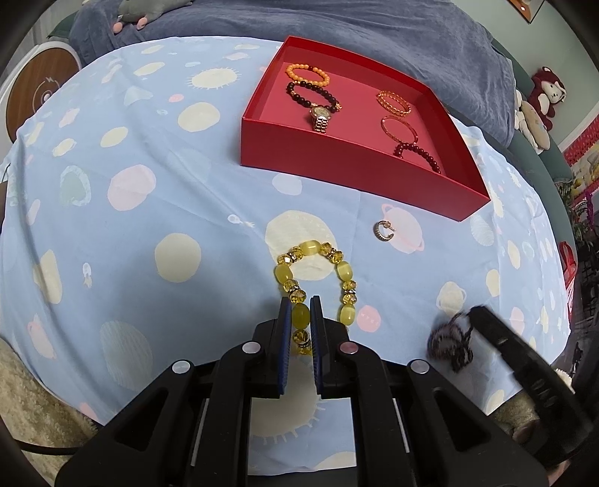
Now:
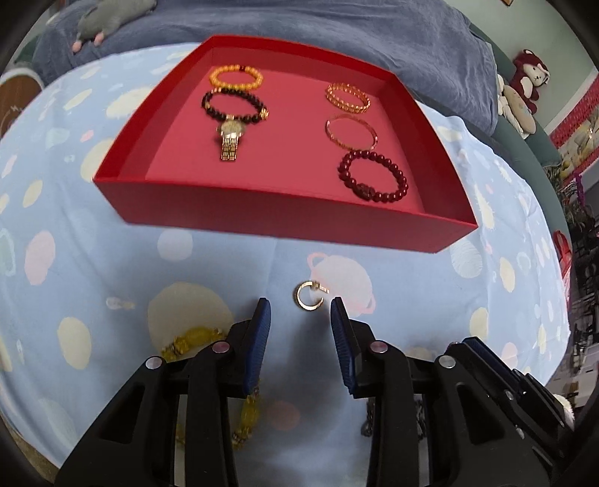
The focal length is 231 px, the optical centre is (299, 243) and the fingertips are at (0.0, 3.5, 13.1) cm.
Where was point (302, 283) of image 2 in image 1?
[379, 222]
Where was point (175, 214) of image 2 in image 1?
[287, 162]
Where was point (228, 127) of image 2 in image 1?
[319, 111]
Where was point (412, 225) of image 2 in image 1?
[449, 192]
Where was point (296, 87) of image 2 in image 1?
[354, 89]
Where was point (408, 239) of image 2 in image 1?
[443, 206]
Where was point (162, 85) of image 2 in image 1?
[269, 70]
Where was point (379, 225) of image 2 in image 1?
[430, 188]
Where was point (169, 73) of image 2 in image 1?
[271, 61]
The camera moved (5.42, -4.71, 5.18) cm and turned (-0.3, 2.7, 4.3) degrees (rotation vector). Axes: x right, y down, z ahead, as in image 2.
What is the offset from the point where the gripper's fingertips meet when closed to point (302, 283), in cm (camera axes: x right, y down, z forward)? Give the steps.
Same point in image 1: (379, 222)
Lens distortion: small
Corrected for the turn = (379, 222) rotated by (0.3, -2.7, -4.3) degrees = (365, 216)
Shift in y = 216 − 283 = -67 px
Pixels from centre = 216 − 243 = -27 px
Depth = (focal length × move down − pixels from centre × move ahead) / shift = (231 × (-4.71) − (-27) × 5.18) / (-67) = (-1088.01 − (-139.86)) / (-67) = -948.15 / (-67) = 14.2 cm
Right of the camera = (x − centre x) × depth / focal length = (302 − 299) × 14.2 / 231 = 0.2 cm
Down from the camera = (y − centre y) × depth / focal length = (283 − 243) × 14.2 / 231 = 2.5 cm
Offset = (right, down, depth) − fingertips = (0.2, 2.5, 14.2) − (0.0, 3.5, 13.1) = (0.2, -1.0, 1.1) cm
Between the fingers? maybe
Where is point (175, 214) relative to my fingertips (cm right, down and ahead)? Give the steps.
Same point in image 1: (287, 162)
Lens distortion: too large to triangulate
Depth ≈ 11.4 cm
Right of the camera ≈ -6.9 cm
Down from the camera ≈ -1.6 cm
Offset = (right, down, depth) − fingertips = (-6.9, -1.6, 11.4) − (0.0, 3.5, 13.1) = (-6.9, -5.1, -1.7) cm
Between the fingers? no
